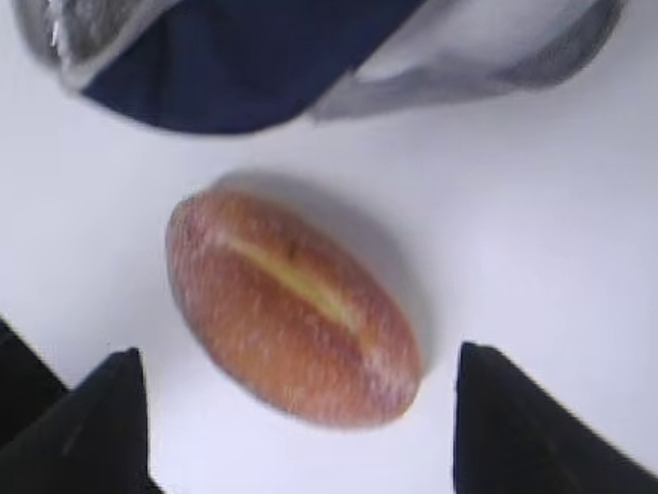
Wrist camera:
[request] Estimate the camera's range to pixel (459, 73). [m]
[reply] 0.294m
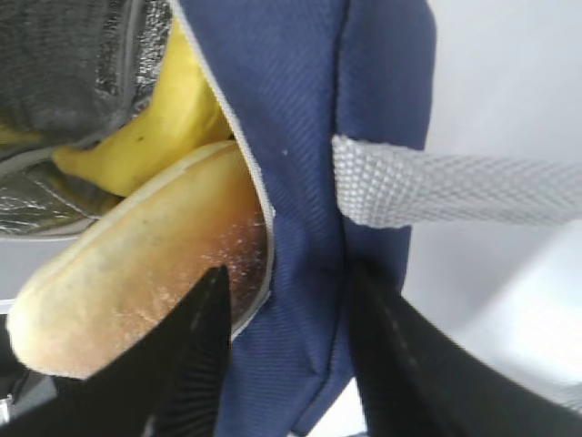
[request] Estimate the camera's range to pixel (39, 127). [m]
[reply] 0.240m
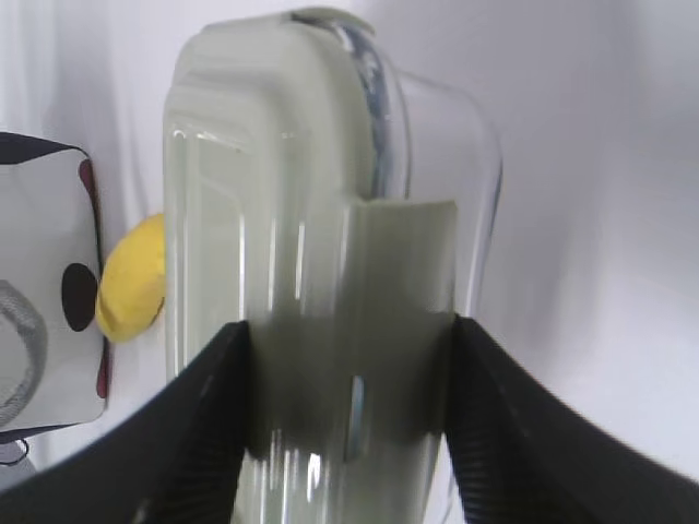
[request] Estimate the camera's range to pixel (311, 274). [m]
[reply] 0.096m
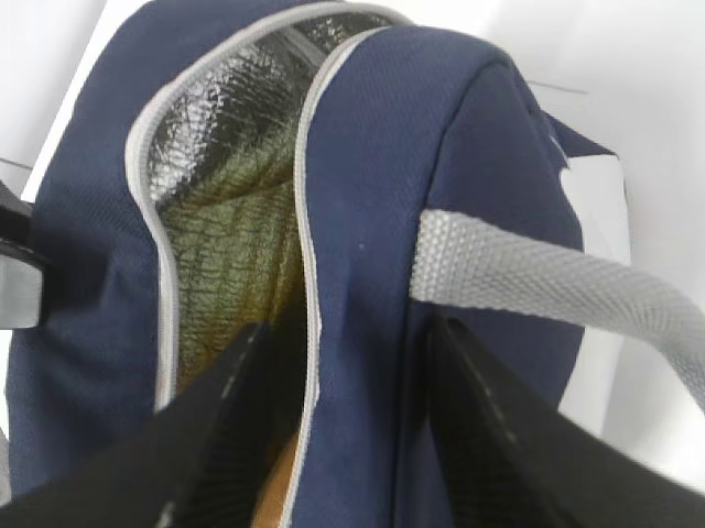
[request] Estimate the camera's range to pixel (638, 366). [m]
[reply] 0.274m
